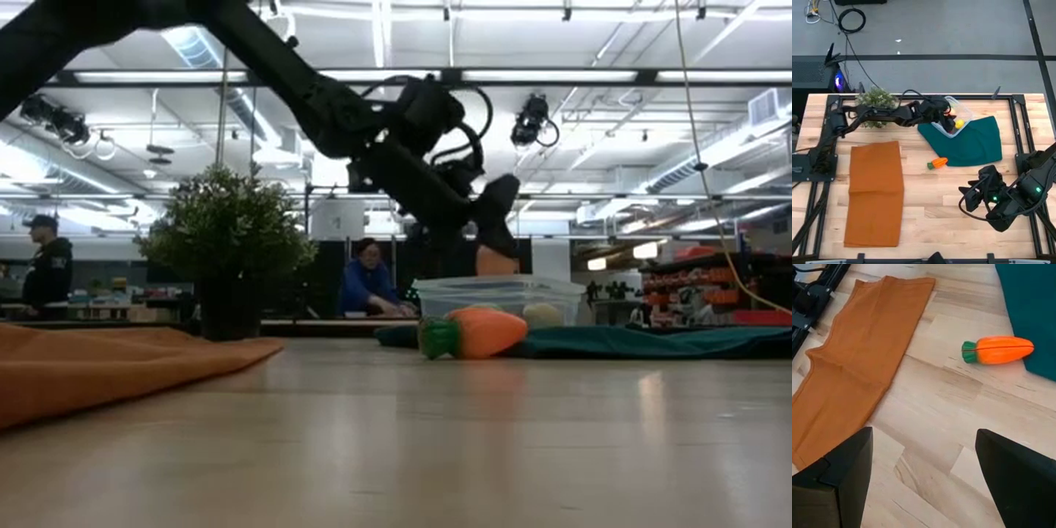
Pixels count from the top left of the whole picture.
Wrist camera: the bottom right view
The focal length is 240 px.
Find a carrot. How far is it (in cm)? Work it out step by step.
Pixel: (1000, 351)
Opposite edges: (996, 337), (999, 363)
Size in the image = √((999 − 996)² + (363 − 337)²) = 26 px
True size ≈ 3.6 cm
Depth = focal length × true size / size in the image = 240 × 3.6 / 26 = 33.2 cm
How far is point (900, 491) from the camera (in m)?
0.354
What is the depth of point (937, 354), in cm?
40.2
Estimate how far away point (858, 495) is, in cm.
8.0
